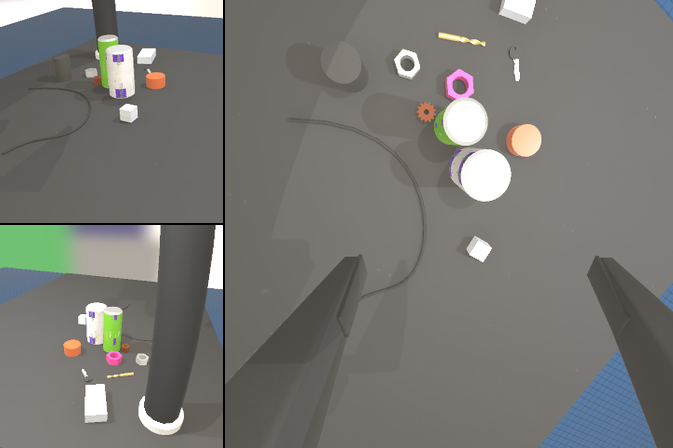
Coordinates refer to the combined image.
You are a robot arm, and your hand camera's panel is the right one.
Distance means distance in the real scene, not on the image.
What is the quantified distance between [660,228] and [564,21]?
0.425 m

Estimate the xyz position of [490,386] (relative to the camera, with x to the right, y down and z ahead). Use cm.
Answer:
(8.8, 34.3, 61.2)

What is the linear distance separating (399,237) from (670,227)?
53.8 centimetres

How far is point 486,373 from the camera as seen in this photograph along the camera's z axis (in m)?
0.601

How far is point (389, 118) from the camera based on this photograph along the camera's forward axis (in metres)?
0.446

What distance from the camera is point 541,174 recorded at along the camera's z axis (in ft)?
1.644

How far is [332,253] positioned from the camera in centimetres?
49.0

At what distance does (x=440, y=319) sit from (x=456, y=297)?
5.4 centimetres

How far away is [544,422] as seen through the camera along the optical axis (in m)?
0.663

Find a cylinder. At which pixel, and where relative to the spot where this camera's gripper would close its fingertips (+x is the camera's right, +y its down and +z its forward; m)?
(523, 140), offset (0.107, -0.148, 0.339)

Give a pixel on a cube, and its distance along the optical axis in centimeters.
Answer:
(478, 248), 49.2 centimeters

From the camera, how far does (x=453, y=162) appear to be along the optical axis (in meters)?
0.437

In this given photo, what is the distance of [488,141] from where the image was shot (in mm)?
474

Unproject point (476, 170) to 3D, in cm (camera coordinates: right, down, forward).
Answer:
(3.5, -6.7, 36.1)

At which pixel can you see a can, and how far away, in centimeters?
(461, 122), 33.2 centimeters

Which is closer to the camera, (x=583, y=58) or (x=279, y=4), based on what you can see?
(x=279, y=4)

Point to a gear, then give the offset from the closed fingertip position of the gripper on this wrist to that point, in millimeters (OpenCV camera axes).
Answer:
[428,110], offset (-41, -185, 319)

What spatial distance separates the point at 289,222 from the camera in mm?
468

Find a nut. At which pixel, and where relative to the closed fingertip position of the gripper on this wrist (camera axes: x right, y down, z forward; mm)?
(463, 77), offset (10, -232, 315)

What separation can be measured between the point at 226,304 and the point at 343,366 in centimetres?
22.2
